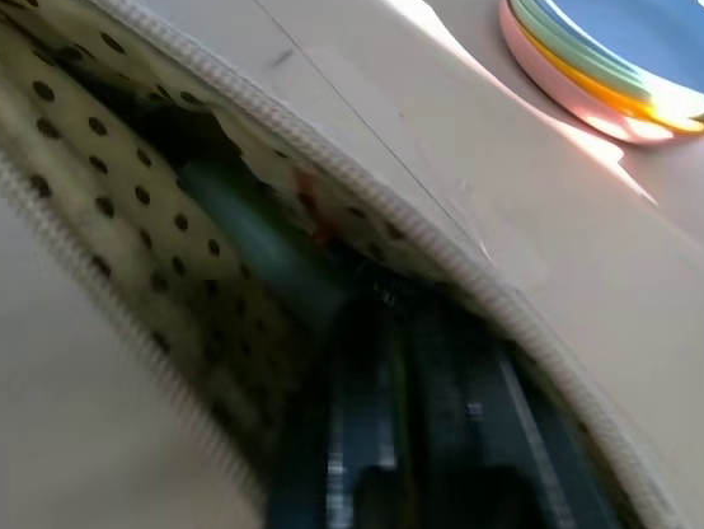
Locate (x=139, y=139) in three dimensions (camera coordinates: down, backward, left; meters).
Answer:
(-0.025, -0.100, 0.043)

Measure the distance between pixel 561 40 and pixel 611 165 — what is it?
0.286ft

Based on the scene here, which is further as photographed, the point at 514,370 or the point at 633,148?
the point at 633,148

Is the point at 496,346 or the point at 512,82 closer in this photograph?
the point at 496,346

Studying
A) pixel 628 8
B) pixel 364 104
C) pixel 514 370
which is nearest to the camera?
pixel 514 370

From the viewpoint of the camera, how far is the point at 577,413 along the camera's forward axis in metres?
0.063

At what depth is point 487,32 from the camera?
36.6 centimetres

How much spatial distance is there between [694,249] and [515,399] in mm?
309

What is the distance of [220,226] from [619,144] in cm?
33.0

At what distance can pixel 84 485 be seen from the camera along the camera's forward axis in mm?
116

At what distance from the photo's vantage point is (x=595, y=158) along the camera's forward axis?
0.322 m

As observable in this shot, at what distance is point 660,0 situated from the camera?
1.293 feet

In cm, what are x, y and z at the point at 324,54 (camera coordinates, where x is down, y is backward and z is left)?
(-11.6, -27.3, 1.5)

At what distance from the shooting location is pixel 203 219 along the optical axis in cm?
10.6

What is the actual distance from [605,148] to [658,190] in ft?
0.146

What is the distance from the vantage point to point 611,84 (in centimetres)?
30.5

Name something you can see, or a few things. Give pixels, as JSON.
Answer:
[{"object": "light green marker", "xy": [252, 240]}]

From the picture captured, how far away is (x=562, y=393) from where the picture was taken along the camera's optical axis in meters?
0.063
